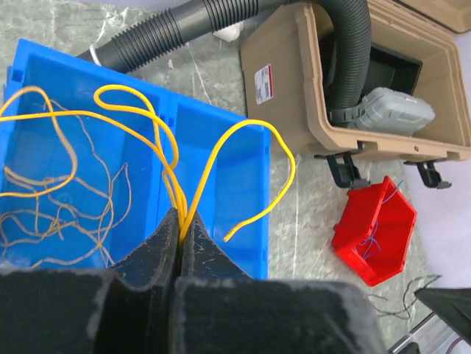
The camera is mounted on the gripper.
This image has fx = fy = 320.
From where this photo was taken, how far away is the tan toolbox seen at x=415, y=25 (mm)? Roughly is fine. 560
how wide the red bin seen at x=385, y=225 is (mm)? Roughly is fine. 141
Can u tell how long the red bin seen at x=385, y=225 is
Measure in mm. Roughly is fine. 200
